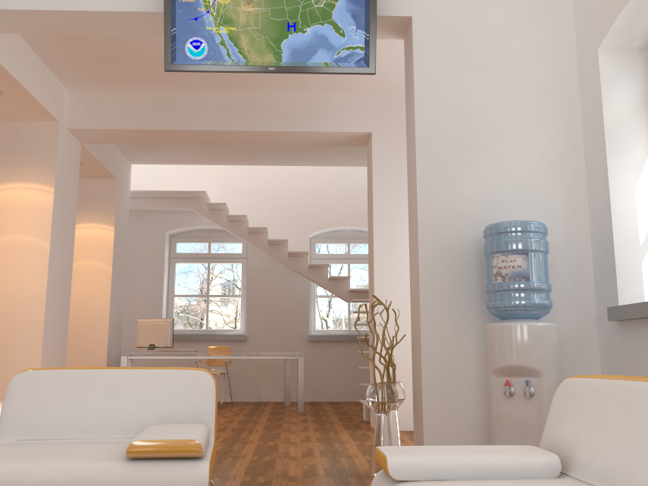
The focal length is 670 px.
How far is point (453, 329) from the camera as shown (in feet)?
13.9

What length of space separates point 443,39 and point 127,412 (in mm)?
3138

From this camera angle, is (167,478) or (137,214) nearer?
(167,478)

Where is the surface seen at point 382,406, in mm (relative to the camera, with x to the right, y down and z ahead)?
(355, 995, 4121)

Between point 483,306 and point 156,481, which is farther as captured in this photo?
point 483,306

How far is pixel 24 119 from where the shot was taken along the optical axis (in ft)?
21.6

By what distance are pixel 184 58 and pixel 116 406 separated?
2.39m

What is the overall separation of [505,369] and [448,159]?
1.41 meters

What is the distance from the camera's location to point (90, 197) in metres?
8.79

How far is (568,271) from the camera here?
170 inches

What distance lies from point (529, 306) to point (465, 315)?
0.51m

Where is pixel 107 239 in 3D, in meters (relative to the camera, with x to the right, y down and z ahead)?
(-2.82, -0.04, 8.71)

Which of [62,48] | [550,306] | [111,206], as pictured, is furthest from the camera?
[111,206]

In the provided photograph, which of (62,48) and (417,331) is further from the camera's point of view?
(62,48)

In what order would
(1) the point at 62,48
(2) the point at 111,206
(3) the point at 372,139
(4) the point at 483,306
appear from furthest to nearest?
(2) the point at 111,206, (3) the point at 372,139, (1) the point at 62,48, (4) the point at 483,306

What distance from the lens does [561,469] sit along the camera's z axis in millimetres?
2046

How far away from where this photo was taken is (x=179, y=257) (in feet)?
36.0

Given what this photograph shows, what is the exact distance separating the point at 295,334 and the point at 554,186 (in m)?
6.66

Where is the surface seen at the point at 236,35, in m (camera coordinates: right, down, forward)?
(-0.57, -1.36, 4.36)

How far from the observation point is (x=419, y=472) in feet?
6.60

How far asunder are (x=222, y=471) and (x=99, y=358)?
4775 millimetres

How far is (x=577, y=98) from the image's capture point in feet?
14.8

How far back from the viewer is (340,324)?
41.6 feet
